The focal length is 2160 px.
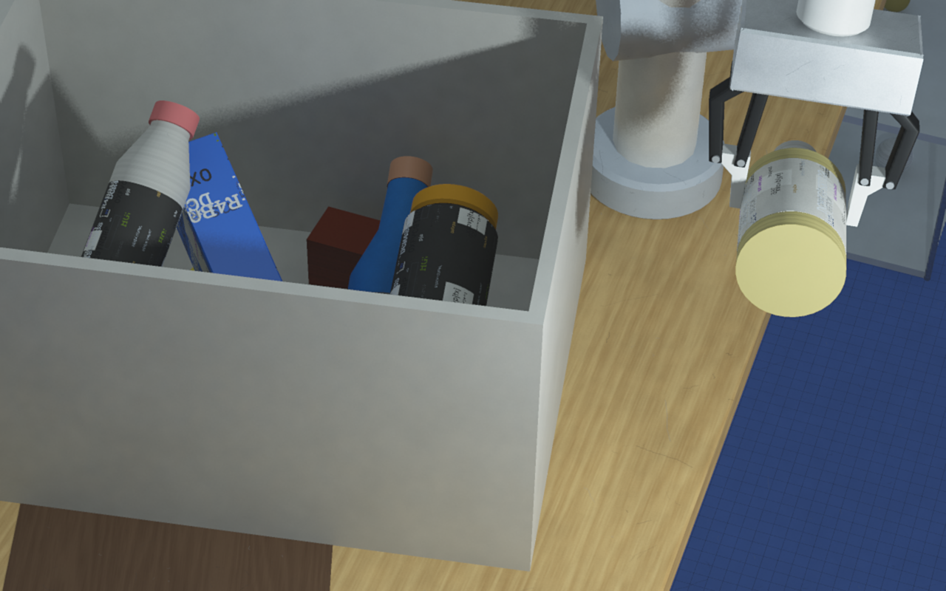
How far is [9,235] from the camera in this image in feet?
4.910

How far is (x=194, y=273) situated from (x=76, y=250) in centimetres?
35.9

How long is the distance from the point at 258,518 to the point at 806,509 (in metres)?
1.333

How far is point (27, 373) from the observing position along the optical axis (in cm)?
132.8

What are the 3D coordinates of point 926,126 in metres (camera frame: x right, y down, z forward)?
(0.578, -0.215, 2.759)

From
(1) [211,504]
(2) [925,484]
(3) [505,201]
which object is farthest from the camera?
(2) [925,484]

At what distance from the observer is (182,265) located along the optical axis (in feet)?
5.186

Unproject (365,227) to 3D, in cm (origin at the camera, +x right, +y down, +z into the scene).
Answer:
(-7.7, -4.9, 154.1)

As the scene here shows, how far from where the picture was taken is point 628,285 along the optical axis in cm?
157.7

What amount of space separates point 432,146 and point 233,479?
0.304 metres

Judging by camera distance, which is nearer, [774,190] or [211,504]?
[774,190]

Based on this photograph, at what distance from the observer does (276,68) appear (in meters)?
1.508

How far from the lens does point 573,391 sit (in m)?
1.499

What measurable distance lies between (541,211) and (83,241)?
0.339 meters

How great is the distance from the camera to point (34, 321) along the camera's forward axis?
1.295m

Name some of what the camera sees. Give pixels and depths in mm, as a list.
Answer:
- block [338,247]: 1525 mm

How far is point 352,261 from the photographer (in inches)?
60.17
